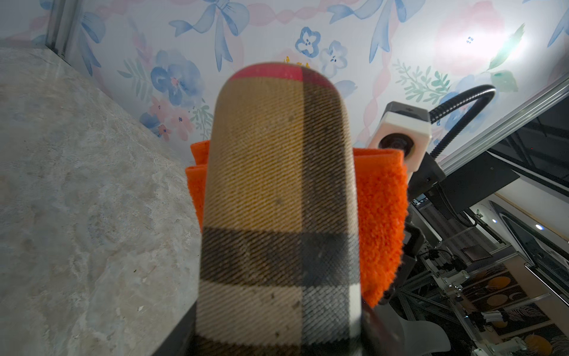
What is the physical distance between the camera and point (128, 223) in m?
0.39

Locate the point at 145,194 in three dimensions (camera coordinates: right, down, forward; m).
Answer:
(-0.303, 0.027, 0.448)

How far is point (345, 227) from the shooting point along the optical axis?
2.69 inches

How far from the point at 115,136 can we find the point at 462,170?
1.06 meters

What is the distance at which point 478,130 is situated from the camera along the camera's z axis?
0.58 metres

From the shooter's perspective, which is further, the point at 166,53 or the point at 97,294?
the point at 166,53

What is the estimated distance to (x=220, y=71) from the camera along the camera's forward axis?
559 millimetres

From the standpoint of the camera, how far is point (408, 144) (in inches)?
5.15

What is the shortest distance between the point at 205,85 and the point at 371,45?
0.46 m

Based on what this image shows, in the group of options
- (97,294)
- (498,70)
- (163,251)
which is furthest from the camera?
(498,70)

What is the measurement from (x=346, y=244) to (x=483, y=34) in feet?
2.29

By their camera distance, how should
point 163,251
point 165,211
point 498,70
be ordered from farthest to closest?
point 498,70, point 165,211, point 163,251

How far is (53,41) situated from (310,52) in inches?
26.44

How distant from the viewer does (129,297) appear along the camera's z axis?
32.3 cm

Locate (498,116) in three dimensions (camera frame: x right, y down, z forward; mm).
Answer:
(613, -171, 558)

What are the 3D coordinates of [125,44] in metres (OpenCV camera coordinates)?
(-0.422, -0.348, 0.542)

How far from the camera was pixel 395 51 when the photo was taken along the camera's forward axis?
1.626ft

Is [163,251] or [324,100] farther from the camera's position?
[163,251]

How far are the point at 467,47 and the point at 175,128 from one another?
82.1 cm

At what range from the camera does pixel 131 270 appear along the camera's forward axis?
34.6 cm

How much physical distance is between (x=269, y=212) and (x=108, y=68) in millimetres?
770

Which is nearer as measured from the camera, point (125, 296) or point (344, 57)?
point (125, 296)

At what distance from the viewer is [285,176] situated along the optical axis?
68 millimetres
